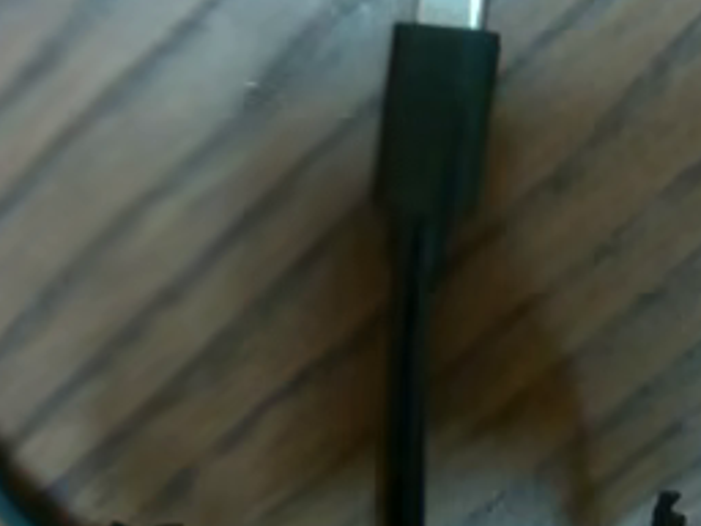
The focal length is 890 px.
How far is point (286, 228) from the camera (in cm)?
10.8
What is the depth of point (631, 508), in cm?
11.2
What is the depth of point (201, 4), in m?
0.104
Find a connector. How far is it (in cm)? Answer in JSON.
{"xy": [447, 45], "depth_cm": 9.7}
